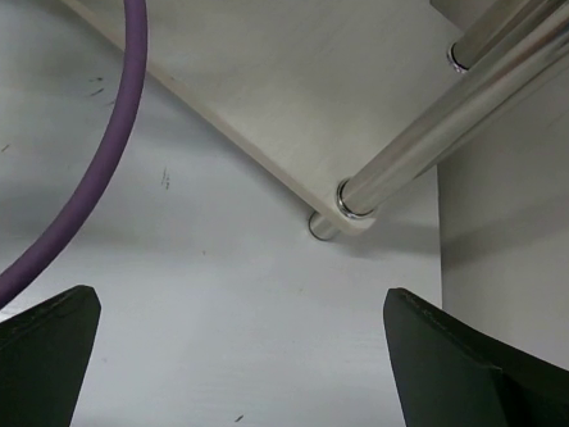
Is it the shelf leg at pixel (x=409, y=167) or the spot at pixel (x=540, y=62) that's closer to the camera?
the spot at pixel (x=540, y=62)
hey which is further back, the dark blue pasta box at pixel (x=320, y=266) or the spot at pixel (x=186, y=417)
not in the image
